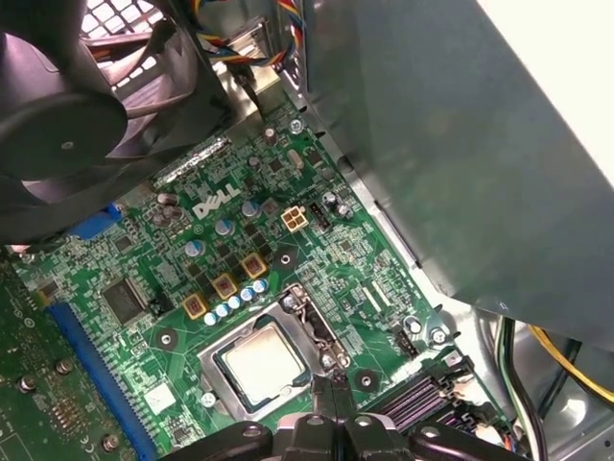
In this image, the green motherboard at (220, 250) is behind the point at (35, 38) by roughly 12.1cm.
From where the picture was taken, the cpu at (260, 363) is about 19.2cm away.
In the depth comparison of the black fan at (59, 126) and the point at (383, 130), the closer one is the black fan at (59, 126).
